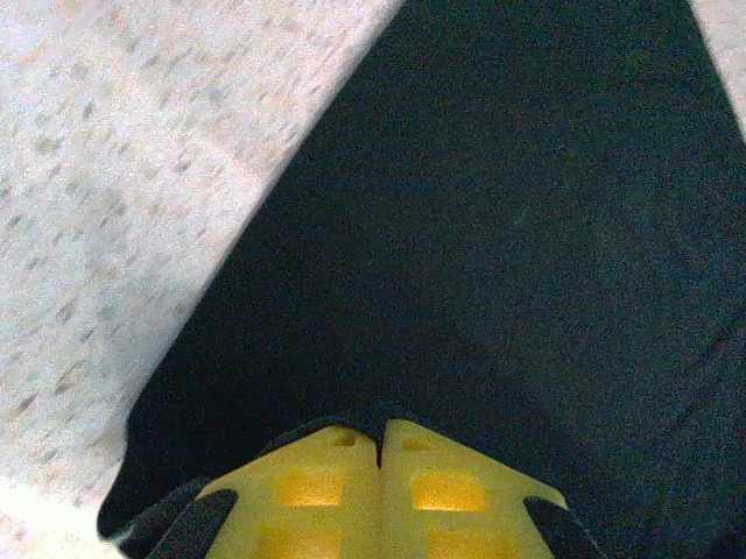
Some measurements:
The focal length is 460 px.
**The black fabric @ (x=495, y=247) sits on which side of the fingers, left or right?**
right

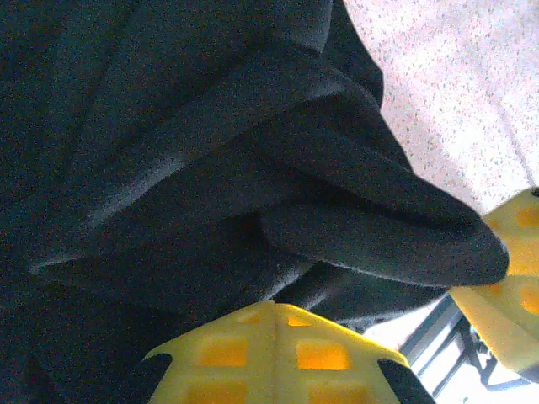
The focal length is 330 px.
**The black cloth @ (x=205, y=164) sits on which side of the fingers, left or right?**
left

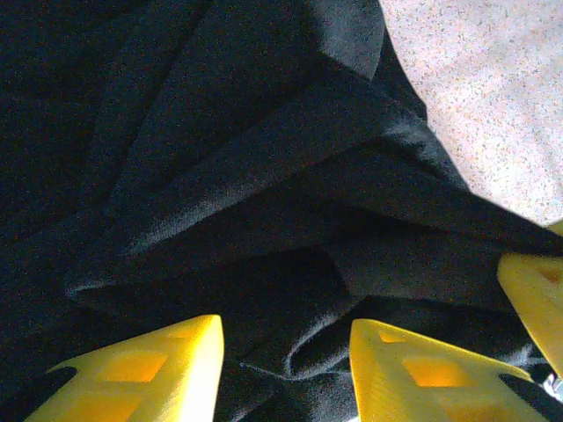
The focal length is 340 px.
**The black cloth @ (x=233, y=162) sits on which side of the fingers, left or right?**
left

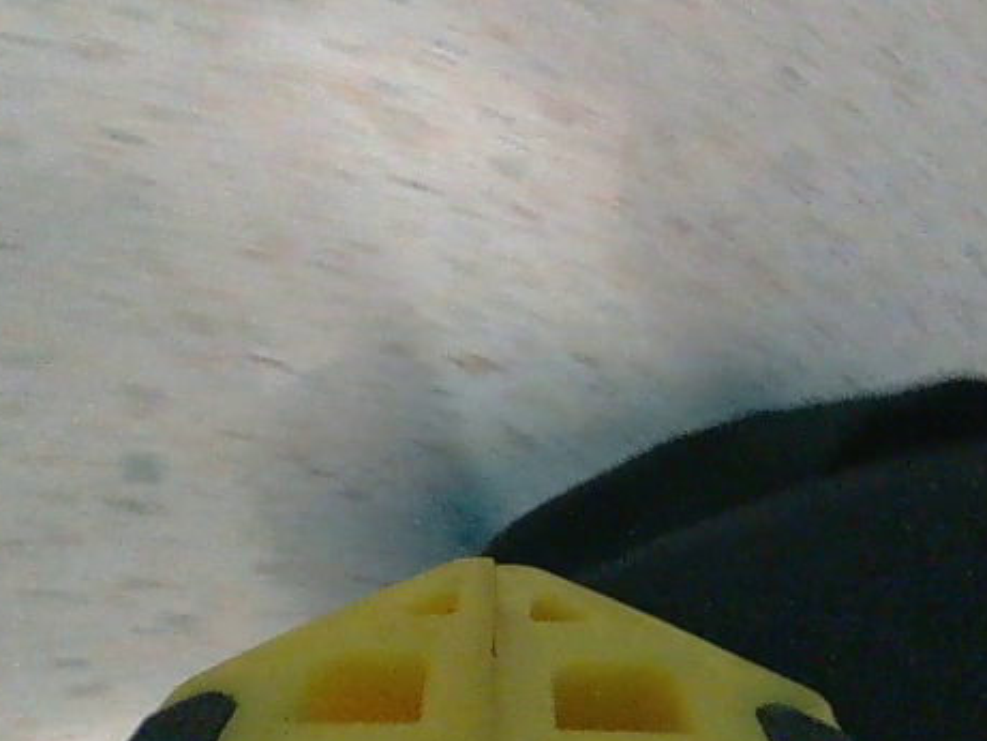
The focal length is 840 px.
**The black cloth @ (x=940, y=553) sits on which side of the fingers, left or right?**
right

